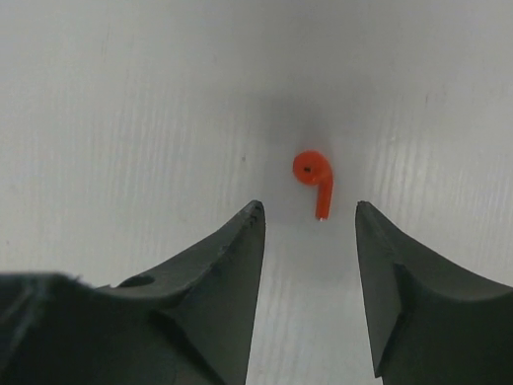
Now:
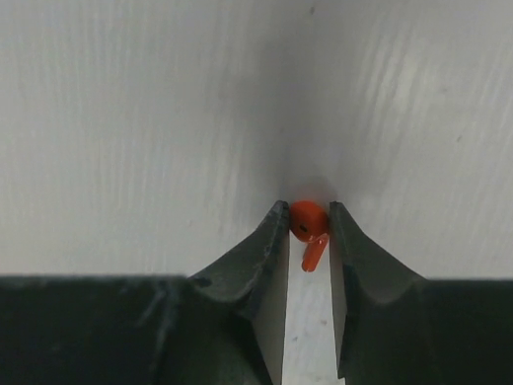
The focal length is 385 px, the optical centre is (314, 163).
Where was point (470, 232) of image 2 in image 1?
hidden
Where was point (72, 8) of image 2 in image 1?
[80, 168]
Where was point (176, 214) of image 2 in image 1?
hidden
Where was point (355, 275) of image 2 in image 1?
on the gripper
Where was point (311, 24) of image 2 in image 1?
[243, 170]
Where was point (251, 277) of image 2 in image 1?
on the gripper
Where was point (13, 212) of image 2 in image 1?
hidden
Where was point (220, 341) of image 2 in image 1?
on the gripper
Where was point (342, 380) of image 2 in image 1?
on the gripper
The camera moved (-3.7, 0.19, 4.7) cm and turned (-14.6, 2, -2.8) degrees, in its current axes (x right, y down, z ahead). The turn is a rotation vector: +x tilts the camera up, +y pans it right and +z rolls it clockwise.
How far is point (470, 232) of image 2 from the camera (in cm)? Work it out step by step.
Match in image 1: hidden, so can't triangulate
Estimated depth ≈ 15.7 cm
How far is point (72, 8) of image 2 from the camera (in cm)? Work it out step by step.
Match in image 1: (80, 168)
Lens distortion: small
Corrected for the turn = (80, 168) rotated by (14.6, -2, 2.8) degrees = (55, 54)
Shift in y = 54 - 8 = 46 px
Pixels from centre = 54 - 163 = -109 px
Depth = (focal length · move down - pixels from centre · move ahead) / shift = (385 · 0.19 - (-109) · 4.7) / 46 = (73.15 - (-512.3)) / 46 = 585.45 / 46 = 12.7 cm
